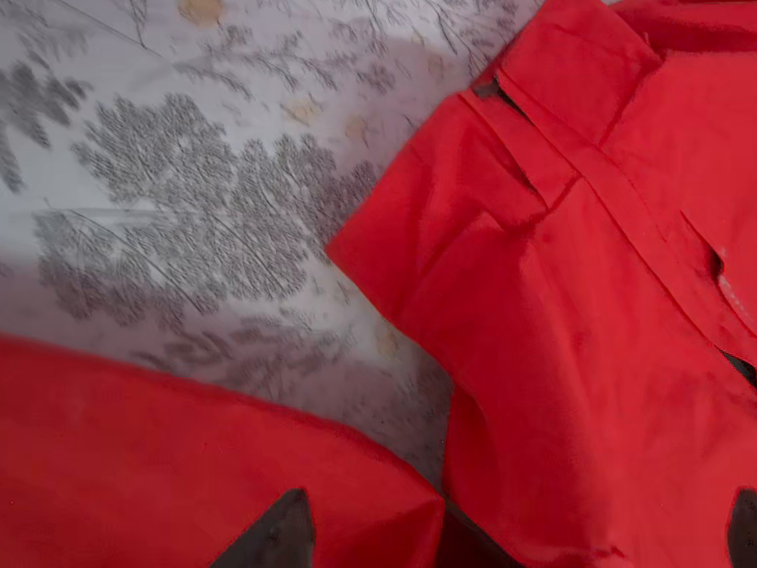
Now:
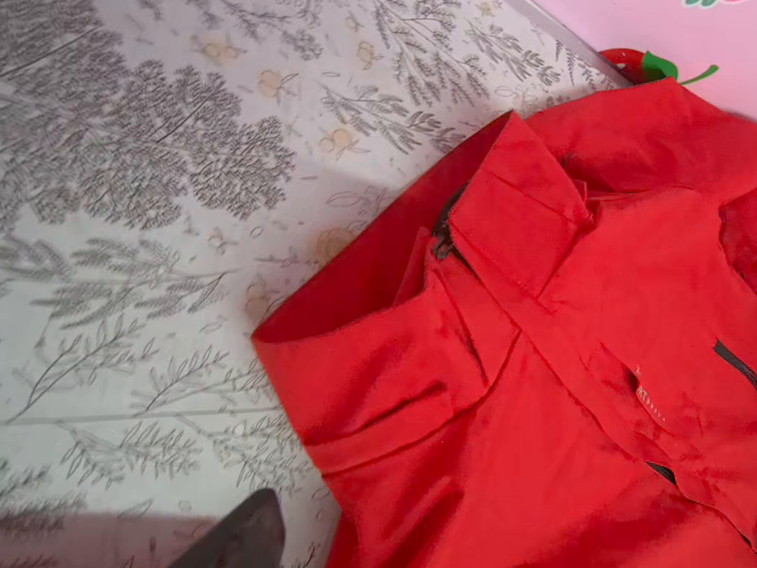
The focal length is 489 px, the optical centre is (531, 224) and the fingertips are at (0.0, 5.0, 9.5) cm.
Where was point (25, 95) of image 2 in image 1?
[163, 206]
